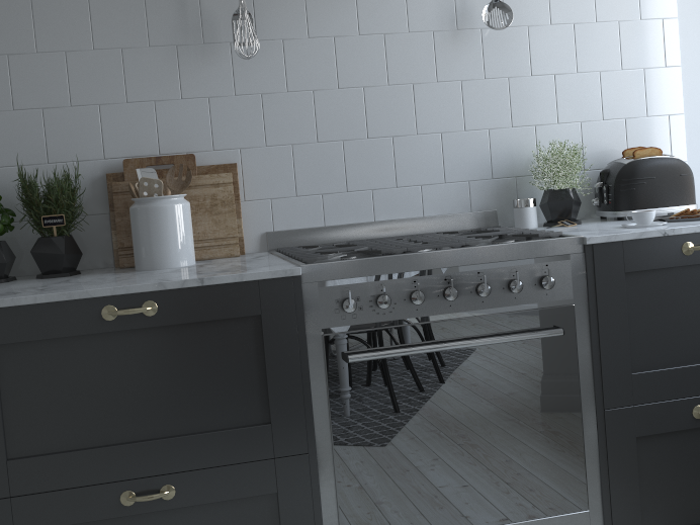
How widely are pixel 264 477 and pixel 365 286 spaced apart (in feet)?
1.79

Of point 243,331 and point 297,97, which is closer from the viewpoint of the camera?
point 243,331

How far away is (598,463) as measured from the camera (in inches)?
98.2

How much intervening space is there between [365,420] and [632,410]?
753 mm

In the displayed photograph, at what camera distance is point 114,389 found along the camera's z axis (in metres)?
2.19

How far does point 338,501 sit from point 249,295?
1.91 ft

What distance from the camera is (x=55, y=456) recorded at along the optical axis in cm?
216

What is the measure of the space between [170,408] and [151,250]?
1.66 ft

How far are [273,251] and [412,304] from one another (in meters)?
0.63

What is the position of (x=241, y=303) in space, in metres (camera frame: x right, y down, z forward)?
(-0.27, 0.10, 2.23)

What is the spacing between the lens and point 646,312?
2.50 m

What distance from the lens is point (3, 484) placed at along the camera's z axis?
2.14 metres

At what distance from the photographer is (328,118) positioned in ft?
9.41

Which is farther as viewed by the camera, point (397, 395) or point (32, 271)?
point (32, 271)

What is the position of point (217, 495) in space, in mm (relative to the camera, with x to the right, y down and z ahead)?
(-330, 580, 2255)

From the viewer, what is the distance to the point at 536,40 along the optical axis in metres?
3.01

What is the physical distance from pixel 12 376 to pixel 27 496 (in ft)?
0.95

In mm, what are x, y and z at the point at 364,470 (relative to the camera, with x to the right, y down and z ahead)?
(37, 537, 2341)

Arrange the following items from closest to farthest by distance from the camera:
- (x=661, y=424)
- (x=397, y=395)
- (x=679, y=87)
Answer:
1. (x=397, y=395)
2. (x=661, y=424)
3. (x=679, y=87)

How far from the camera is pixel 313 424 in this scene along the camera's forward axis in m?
2.30

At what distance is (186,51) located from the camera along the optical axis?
275 cm

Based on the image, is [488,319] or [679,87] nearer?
[488,319]

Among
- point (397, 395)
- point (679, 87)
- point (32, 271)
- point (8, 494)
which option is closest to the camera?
point (8, 494)
